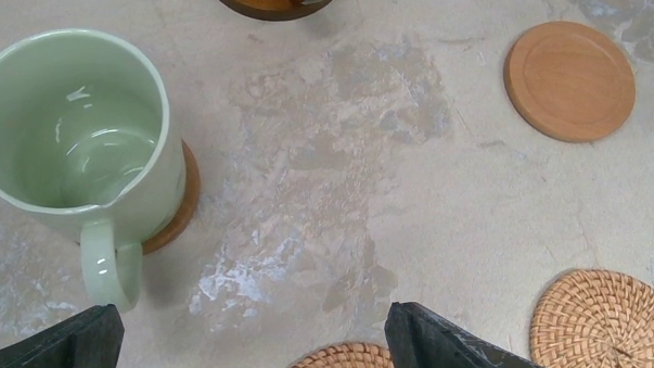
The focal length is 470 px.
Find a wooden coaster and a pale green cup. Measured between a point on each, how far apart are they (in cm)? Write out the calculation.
Wooden coaster: pixel (568, 75), depth ~ 31.8 cm
Pale green cup: pixel (71, 135), depth ~ 26.2 cm
Offset across the image ~ 32.2 cm
Depth offset = 31.8 - 26.2 = 5.6 cm
Distance = sqrt(offset across the image**2 + depth offset**2) = sqrt(32.2**2 + 5.6**2) = 32.7 cm
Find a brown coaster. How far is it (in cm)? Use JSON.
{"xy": [606, 335], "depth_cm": 27.8}
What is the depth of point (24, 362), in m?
0.095
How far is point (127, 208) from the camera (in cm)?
20.3
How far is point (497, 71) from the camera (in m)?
0.322
